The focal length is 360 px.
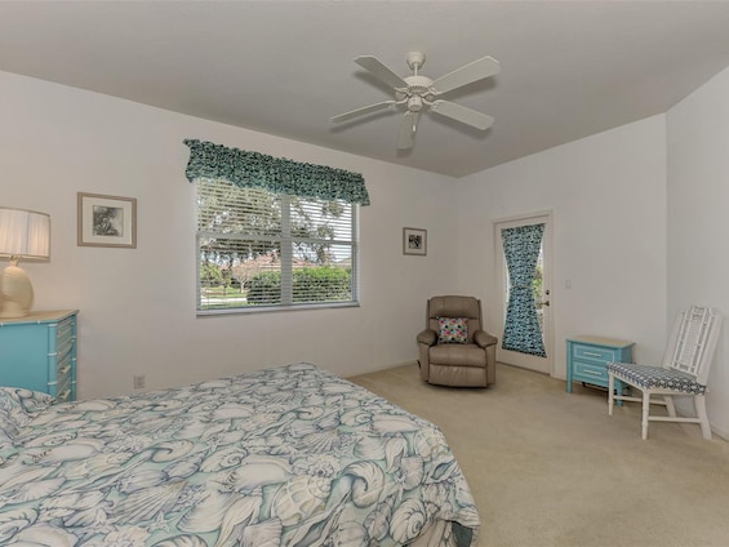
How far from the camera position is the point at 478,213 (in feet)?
16.8

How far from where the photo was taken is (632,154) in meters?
3.51

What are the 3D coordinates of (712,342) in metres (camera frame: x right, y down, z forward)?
(2.57, 0.51, 2.55)

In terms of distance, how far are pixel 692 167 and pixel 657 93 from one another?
69 centimetres

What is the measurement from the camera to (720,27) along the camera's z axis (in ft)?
6.91

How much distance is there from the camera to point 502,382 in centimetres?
401

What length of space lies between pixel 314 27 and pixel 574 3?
1489 millimetres

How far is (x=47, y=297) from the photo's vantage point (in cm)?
287

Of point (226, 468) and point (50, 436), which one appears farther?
point (50, 436)

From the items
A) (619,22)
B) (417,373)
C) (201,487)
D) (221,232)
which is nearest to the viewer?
(201,487)

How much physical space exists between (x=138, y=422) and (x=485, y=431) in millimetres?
2355

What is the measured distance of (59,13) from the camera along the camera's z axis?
6.94 ft

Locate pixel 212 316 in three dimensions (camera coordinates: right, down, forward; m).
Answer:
(-1.49, 0.42, 3.56)

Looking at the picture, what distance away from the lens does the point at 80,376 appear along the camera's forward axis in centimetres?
300

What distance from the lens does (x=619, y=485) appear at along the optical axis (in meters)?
2.05

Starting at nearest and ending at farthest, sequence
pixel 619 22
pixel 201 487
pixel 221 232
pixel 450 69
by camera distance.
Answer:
pixel 201 487, pixel 619 22, pixel 450 69, pixel 221 232

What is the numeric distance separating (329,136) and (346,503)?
11.3 feet

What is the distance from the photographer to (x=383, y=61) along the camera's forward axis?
8.17 ft

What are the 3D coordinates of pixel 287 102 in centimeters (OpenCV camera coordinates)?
(-67, -149, 312)

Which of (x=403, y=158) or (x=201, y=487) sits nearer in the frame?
(x=201, y=487)

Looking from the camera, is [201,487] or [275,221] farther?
[275,221]

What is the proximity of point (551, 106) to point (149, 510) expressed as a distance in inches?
149

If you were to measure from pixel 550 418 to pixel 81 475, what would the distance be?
10.4ft
